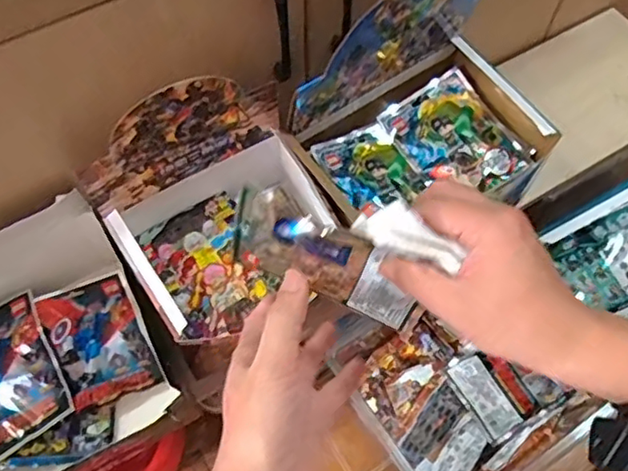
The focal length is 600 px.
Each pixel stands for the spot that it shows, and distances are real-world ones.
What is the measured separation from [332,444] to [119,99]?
54.8 cm

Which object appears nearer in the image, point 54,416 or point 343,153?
point 54,416

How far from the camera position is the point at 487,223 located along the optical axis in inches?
14.55

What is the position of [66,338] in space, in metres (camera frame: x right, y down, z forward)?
(-0.267, 0.111, 0.650)

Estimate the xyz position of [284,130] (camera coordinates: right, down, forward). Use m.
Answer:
(-0.031, -0.112, 0.643)

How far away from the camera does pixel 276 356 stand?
34.7cm

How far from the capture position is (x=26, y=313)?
2.123 feet

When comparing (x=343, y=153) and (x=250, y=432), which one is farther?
(x=343, y=153)

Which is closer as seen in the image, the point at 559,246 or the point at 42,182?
the point at 42,182

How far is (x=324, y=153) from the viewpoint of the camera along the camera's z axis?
0.693m

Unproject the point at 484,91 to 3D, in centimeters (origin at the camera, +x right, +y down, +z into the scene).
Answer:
(20.4, -17.2, 72.4)

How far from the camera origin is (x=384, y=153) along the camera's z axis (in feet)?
2.307

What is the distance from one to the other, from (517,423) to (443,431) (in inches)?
3.68

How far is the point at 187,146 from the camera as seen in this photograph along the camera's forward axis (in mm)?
598

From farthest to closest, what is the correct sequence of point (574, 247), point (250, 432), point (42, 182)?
point (574, 247) → point (42, 182) → point (250, 432)

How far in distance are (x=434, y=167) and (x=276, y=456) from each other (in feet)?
1.496

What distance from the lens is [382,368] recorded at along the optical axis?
809 millimetres

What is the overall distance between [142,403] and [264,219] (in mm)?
339

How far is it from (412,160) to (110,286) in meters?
0.383

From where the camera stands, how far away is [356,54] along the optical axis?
0.595 meters

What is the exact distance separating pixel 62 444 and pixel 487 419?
0.510 m

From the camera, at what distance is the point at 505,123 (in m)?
0.719

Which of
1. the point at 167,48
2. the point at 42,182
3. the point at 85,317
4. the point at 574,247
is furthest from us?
the point at 574,247
